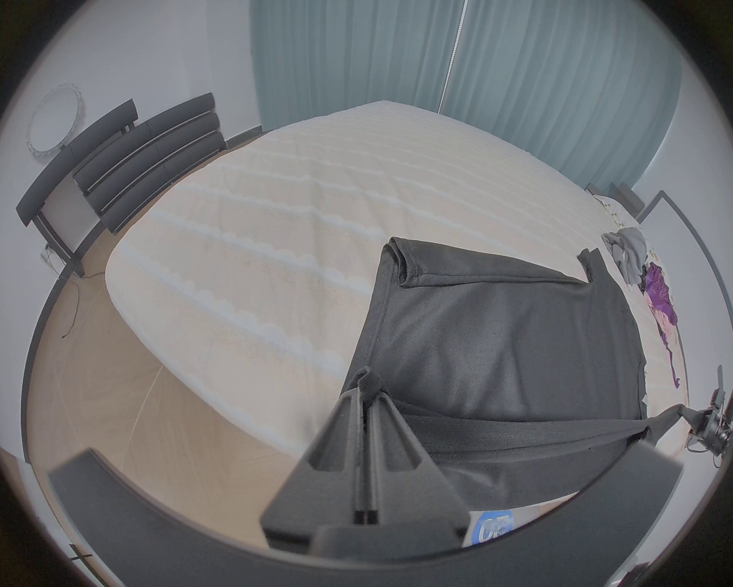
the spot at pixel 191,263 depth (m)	0.182
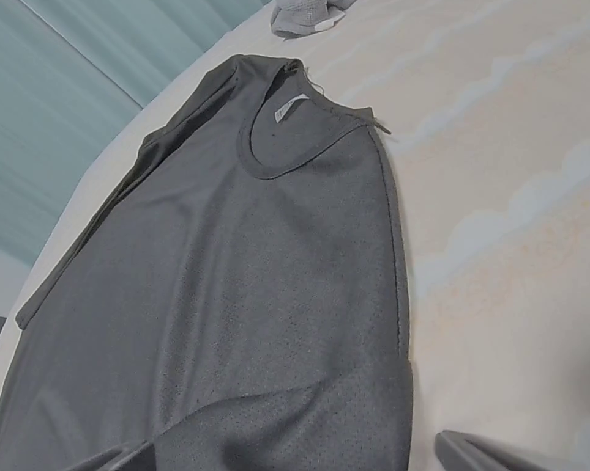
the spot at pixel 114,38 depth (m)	1.288
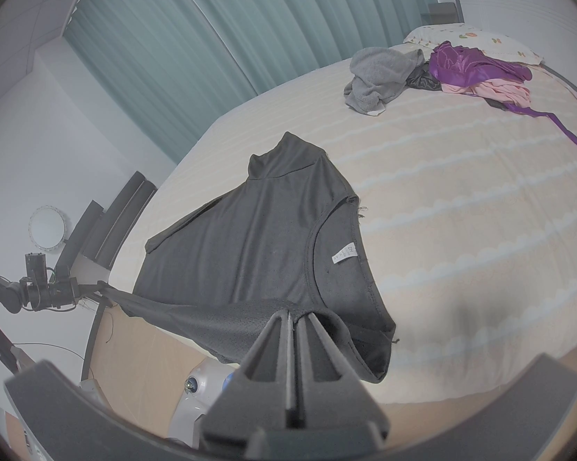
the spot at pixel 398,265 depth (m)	0.180
